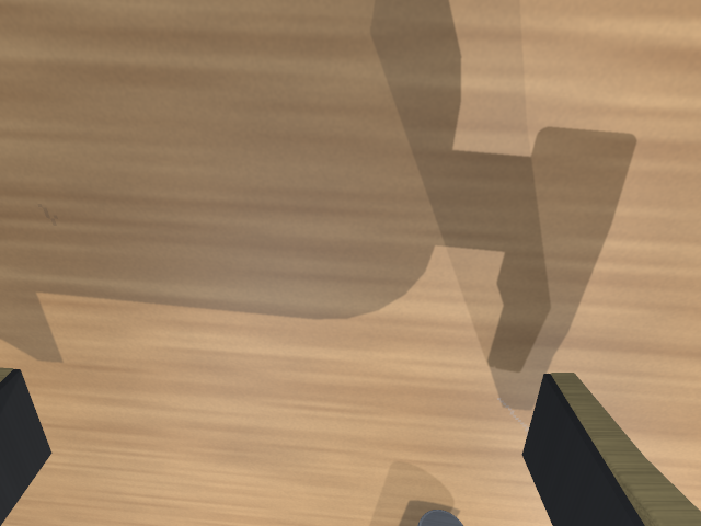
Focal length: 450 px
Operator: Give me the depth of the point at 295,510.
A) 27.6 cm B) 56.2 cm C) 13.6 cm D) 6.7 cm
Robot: C
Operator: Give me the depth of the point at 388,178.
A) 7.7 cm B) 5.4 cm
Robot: A
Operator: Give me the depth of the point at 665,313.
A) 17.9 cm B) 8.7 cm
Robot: B
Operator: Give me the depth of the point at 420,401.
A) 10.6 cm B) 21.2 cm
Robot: A
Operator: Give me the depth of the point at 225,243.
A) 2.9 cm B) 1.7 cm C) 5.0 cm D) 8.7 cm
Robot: D
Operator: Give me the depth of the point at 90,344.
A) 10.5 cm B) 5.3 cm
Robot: A
